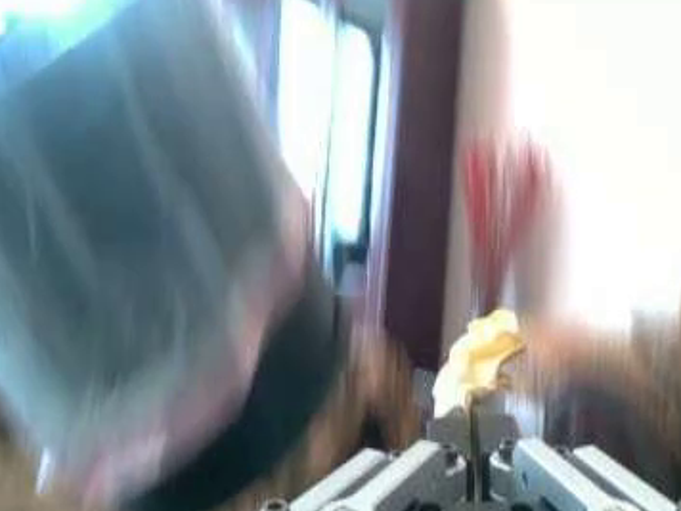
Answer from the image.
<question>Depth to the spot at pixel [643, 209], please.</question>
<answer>1.63 metres</answer>
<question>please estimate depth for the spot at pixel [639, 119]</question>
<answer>1.64 metres</answer>
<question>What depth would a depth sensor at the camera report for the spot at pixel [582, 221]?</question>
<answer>1.77 metres</answer>
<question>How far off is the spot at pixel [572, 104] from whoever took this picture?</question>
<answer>1.78 metres</answer>
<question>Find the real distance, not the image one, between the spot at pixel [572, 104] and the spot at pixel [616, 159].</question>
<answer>0.19 metres</answer>
